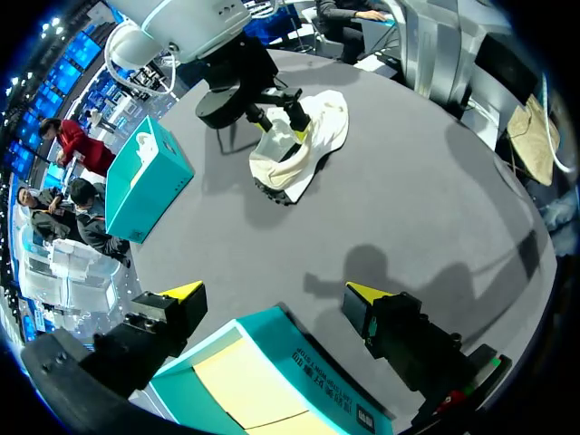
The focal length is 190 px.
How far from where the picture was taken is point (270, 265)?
0.346 metres

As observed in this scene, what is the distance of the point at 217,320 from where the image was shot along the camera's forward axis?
343mm

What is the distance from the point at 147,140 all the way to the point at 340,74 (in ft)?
2.135

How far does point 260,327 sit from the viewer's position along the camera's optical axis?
215 millimetres

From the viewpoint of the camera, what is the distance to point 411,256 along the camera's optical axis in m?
0.269

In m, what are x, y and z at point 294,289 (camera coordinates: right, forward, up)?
(0.018, 0.318, -0.127)

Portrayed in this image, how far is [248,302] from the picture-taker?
0.336 meters

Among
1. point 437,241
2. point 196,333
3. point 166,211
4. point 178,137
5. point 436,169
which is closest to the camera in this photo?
point 437,241

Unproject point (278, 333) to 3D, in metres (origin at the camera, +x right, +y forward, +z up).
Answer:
(-0.007, 0.232, -0.163)

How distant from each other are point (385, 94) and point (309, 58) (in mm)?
345

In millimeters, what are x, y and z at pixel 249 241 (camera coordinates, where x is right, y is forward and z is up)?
(-68, 375, -49)

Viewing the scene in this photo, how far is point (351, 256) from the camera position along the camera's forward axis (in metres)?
0.305

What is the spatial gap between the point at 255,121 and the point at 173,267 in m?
0.394

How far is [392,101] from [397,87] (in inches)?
3.18

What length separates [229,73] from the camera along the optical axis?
6.30 inches

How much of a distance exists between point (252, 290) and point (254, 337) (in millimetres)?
159

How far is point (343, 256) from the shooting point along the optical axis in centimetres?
30.9

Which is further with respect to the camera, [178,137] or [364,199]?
[178,137]

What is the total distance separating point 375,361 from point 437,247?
224 mm

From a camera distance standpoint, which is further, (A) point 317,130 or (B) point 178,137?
(B) point 178,137

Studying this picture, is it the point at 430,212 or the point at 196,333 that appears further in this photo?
the point at 196,333

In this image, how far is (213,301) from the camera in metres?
0.360

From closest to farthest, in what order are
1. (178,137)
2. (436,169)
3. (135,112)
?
(436,169), (178,137), (135,112)
